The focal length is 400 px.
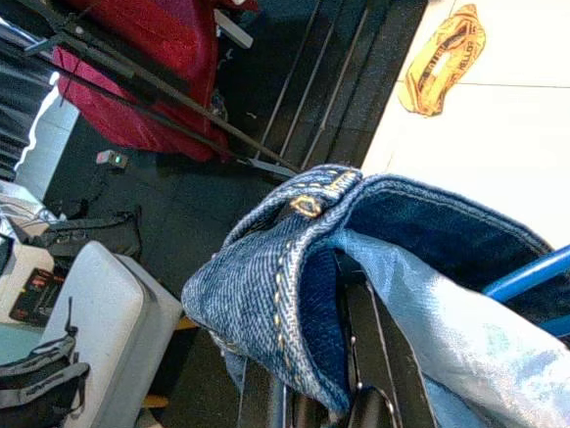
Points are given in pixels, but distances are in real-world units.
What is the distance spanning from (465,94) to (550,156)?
0.921 ft

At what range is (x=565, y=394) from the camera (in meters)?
0.087

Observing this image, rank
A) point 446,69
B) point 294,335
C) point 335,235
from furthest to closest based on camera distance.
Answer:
point 446,69
point 335,235
point 294,335

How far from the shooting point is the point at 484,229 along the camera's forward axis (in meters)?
0.105

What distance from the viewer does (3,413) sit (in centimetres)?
108.0

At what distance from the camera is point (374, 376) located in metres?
0.065

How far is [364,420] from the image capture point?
6.1cm

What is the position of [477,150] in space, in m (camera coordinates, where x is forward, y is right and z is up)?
(1.021, 0.499, 0.165)

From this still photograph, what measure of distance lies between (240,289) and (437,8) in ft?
4.577

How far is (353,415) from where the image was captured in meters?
0.062

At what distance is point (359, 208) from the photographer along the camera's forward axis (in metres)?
0.097

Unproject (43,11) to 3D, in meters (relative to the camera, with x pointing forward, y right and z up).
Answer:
(0.623, -0.375, 0.315)

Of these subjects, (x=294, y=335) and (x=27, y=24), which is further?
(x=27, y=24)

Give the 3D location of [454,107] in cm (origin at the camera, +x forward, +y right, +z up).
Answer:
(109.0, 47.0, 29.6)

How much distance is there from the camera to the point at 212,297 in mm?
79

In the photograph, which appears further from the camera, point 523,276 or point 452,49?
point 452,49

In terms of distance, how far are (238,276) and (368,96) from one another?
1.293m

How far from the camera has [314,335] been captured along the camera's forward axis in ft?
0.243

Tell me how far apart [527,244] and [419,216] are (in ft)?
0.101

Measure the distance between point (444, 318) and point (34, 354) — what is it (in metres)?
1.506

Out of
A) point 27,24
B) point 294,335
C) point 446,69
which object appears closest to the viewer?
point 294,335

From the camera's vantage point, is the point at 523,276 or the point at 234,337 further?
the point at 523,276

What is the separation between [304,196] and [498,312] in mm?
57
